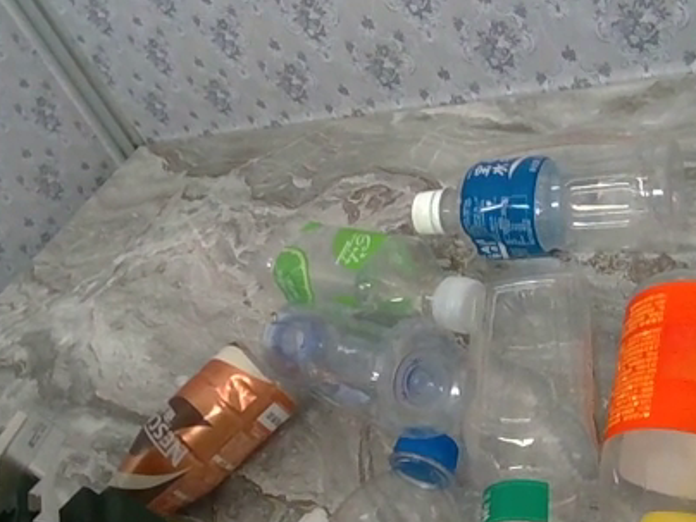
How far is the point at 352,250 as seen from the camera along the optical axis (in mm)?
429

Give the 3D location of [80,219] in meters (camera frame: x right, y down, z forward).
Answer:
(-0.324, -0.050, 0.793)

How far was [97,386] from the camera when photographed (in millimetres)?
529

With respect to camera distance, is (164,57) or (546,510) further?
(164,57)

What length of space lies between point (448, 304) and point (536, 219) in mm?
74

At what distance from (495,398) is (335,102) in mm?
492

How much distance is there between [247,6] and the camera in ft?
2.286

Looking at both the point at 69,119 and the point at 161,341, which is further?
the point at 69,119

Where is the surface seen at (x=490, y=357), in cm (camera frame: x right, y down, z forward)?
(7.0, 4.8, 33.8)

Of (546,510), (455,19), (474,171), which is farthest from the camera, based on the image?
(455,19)

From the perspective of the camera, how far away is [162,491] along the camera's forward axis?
37.1 cm

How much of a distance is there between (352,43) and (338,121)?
7.7 centimetres

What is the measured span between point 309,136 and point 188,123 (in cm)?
23.2

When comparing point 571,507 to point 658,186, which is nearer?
point 571,507

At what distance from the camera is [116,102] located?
898 mm

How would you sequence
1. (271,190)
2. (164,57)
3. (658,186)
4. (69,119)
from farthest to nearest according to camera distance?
(69,119)
(164,57)
(271,190)
(658,186)

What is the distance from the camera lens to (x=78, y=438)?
1.600 feet

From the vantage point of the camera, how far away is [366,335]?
40.5 cm

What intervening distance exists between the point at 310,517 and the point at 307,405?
8.0 cm

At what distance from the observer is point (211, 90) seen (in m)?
0.807

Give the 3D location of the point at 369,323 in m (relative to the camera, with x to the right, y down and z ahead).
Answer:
(0.013, 0.038, 0.414)

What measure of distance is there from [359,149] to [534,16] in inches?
7.32

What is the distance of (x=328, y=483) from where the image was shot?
37.5 cm
